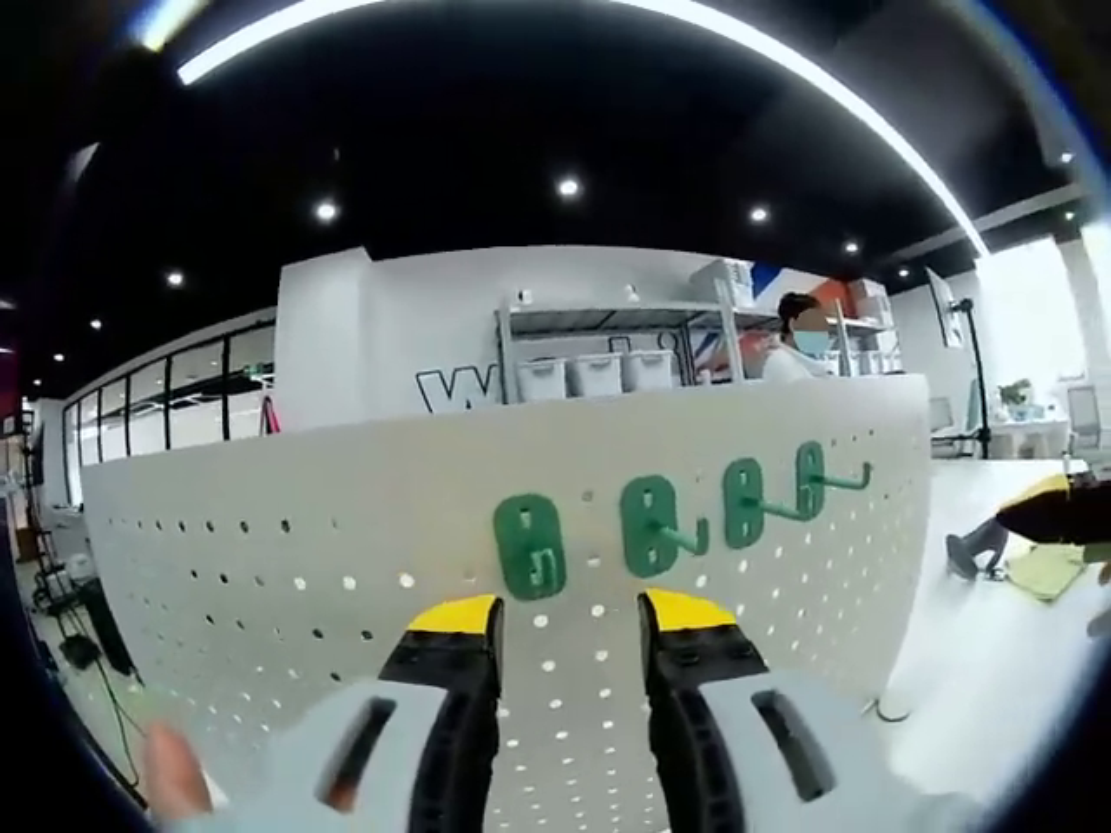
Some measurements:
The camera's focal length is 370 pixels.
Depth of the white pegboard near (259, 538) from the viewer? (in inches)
Its depth is about 4.4 in.
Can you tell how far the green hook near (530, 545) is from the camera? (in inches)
I'd say 5.4 in.
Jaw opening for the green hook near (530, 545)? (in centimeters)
2.6 cm or so.
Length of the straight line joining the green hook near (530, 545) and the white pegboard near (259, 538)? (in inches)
Just about 4.8 in.
